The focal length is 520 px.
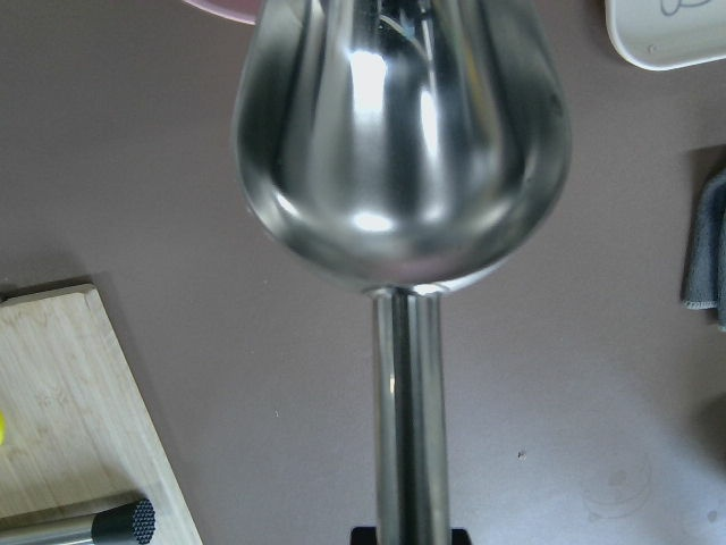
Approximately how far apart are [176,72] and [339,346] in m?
0.206

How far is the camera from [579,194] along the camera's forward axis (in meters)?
0.342

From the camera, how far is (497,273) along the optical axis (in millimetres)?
359

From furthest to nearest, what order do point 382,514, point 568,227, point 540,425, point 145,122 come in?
point 540,425 > point 568,227 > point 145,122 > point 382,514

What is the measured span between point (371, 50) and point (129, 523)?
0.388 meters

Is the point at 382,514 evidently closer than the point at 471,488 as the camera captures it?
Yes

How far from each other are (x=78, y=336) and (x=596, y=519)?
0.431 meters

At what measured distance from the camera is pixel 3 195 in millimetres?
329

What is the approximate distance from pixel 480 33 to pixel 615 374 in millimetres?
350

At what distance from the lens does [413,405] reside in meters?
0.103

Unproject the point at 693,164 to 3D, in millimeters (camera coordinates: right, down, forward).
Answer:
(212, -69, 338)

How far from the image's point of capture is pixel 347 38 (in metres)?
0.108

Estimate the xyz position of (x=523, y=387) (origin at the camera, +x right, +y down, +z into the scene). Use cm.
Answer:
(11.9, 8.8, 39.3)

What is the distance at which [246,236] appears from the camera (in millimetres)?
344

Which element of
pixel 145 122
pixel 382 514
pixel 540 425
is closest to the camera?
pixel 382 514

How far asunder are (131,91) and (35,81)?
5.5 centimetres

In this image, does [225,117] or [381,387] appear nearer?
[381,387]

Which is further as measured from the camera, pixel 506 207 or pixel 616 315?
pixel 616 315

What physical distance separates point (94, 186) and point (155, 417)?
0.569 ft

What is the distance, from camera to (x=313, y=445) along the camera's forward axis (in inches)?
15.95

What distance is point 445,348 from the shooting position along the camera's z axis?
37.9cm

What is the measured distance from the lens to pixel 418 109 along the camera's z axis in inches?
4.21

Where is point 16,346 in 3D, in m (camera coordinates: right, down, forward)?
(-0.231, 0.050, 0.347)
